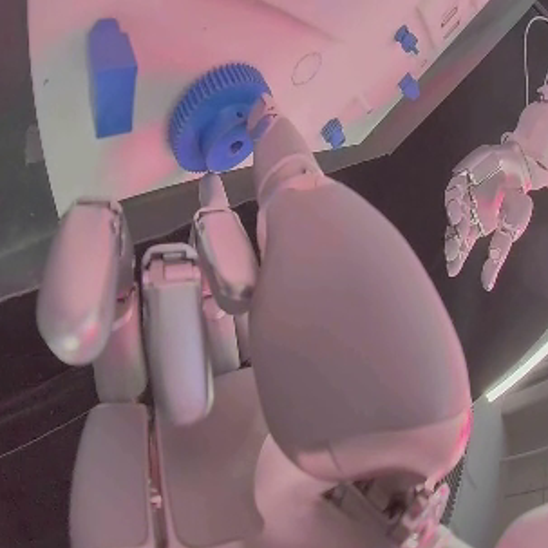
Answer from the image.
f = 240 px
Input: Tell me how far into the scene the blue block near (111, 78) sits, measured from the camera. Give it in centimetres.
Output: About 4.9cm
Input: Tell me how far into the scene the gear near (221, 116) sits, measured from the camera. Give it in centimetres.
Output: About 11.3cm
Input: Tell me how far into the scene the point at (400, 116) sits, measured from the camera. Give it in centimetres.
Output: About 39.0cm
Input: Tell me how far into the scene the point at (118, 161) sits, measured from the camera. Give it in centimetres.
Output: About 11.2cm
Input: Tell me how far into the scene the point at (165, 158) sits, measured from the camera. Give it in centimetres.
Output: About 13.5cm
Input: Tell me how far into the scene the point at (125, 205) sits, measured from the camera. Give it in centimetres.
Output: About 15.1cm
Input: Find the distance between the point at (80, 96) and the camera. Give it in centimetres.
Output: About 6.6cm
